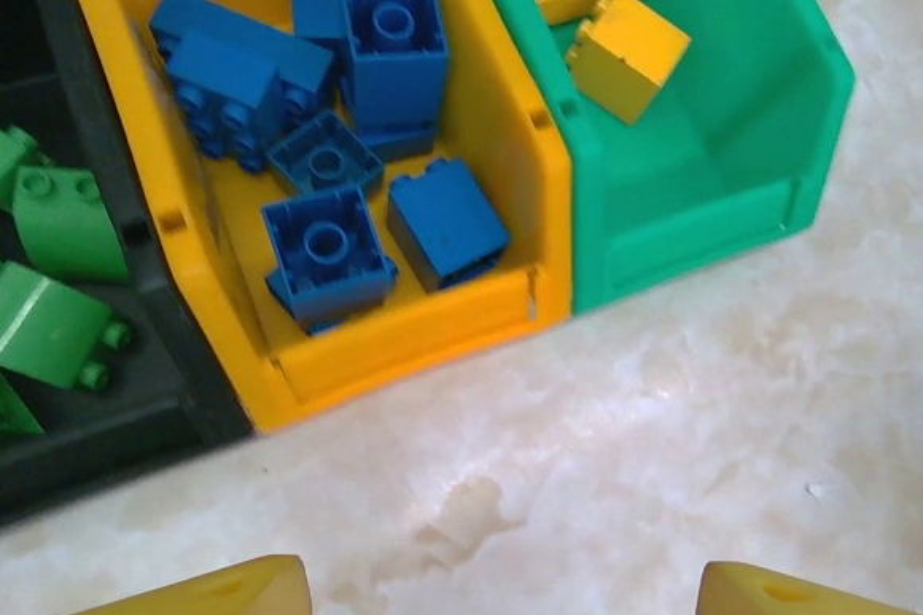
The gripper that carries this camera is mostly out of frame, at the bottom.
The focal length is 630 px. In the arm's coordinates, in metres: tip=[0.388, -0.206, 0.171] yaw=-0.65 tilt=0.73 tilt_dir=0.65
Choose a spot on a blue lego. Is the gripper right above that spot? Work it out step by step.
Blue lego: pixel (443, 222)
Going straight down, the gripper lands at: (410, 546)
Error right in the image ≈ 0.004 m
Error up in the image ≈ 0.117 m
Image right, in the arm's axes = (cos(yaw), sin(yaw)) = (cos(-0.65), sin(-0.65)) = (0.796, -0.605)
Image up, in the arm's axes = (-sin(yaw), cos(yaw)) = (0.605, 0.796)
Move = error right × image right + error up × image up = 0.004 × (0.796, -0.605) + 0.117 × (0.605, 0.796) = (0.074, 0.091) m
Goal = tip + move = (0.388, -0.206) + (0.074, 0.091) = (0.462, -0.115) m
Distance to move = √(0.074² + 0.091²) = 0.117 m
Lined up (within 0.02 m)? 0.117 ≥ 0.02, so no
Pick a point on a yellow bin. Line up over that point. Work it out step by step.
Yellow bin: pixel (288, 373)
Going straight down, the gripper lands at: (410, 546)
Error right in the image ≈ -0.046 m
Error up in the image ≈ 0.056 m
Image right, in the arm's axes = (cos(yaw), sin(yaw)) = (cos(-0.65), sin(-0.65)) = (0.796, -0.605)
Image up, in the arm's axes = (-sin(yaw), cos(yaw)) = (0.605, 0.796)
Move = error right × image right + error up × image up = -0.046 × (0.796, -0.605) + 0.056 × (0.605, 0.796) = (-0.003, 0.072) m
Goal = tip + move = (0.388, -0.206) + (-0.003, 0.072) = (0.385, -0.134) m
Distance to move = √((-0.003)² + 0.072²) = 0.072 m
Lined up to begin with (within 0.02 m)? 0.072 ≥ 0.02, so no
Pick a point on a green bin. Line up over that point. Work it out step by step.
Green bin: pixel (716, 174)
Going straight down, the gripper lands at: (410, 546)
Error right in the image ≈ 0.137 m
Error up in the image ≈ 0.170 m
Image right, in the arm's axes = (cos(yaw), sin(yaw)) = (cos(-0.65), sin(-0.65)) = (0.796, -0.605)
Image up, in the arm's axes = (-sin(yaw), cos(yaw)) = (0.605, 0.796)
Move = error right × image right + error up × image up = 0.137 × (0.796, -0.605) + 0.170 × (0.605, 0.796) = (0.212, 0.052) m
Goal = tip + move = (0.388, -0.206) + (0.212, 0.052) = (0.600, -0.154) m
Distance to move = √(0.212² + 0.052²) = 0.218 m
Lined up to begin with (within 0.02 m)? 0.218 ≥ 0.02, so no
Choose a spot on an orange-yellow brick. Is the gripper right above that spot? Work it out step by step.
Orange-yellow brick: pixel (627, 50)
Going straight down, the gripper lands at: (410, 546)
Error right in the image ≈ 0.080 m
Error up in the image ≈ 0.204 m
Image right, in the arm's axes = (cos(yaw), sin(yaw)) = (cos(-0.65), sin(-0.65)) = (0.796, -0.605)
Image up, in the arm's axes = (-sin(yaw), cos(yaw)) = (0.605, 0.796)
Move = error right × image right + error up × image up = 0.080 × (0.796, -0.605) + 0.204 × (0.605, 0.796) = (0.187, 0.114) m
Goal = tip + move = (0.388, -0.206) + (0.187, 0.114) = (0.575, -0.092) m
Distance to move = √(0.187² + 0.114²) = 0.219 m
Lined up (within 0.02 m)? 0.219 ≥ 0.02, so no
